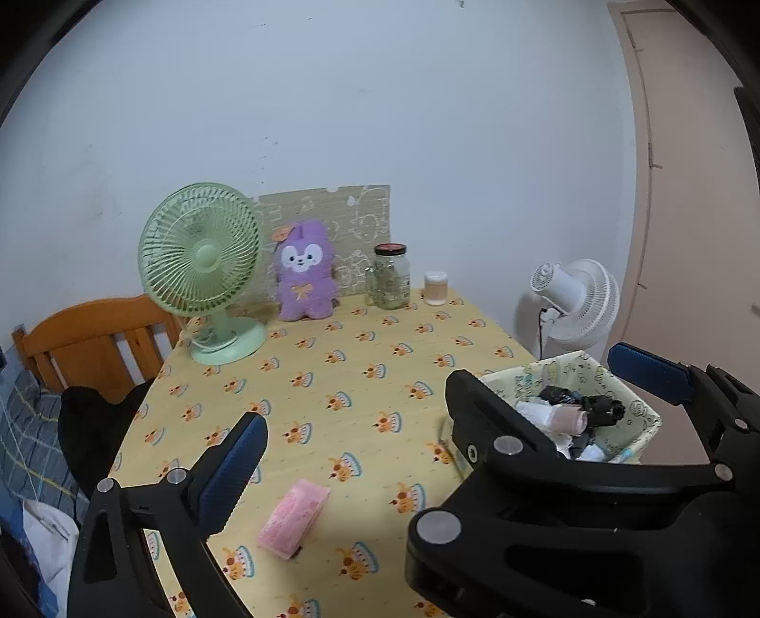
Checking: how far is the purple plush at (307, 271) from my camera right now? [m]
The distance from the camera to the purple plush at (307, 271) is 0.599m.
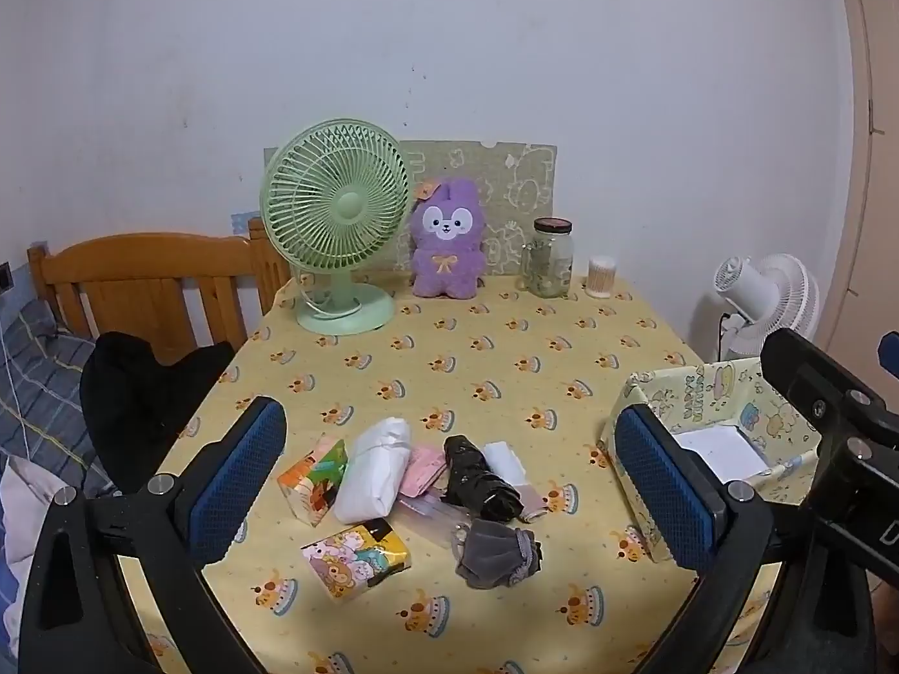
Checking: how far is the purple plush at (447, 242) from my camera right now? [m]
The distance from the camera to the purple plush at (447, 242) is 0.711m.
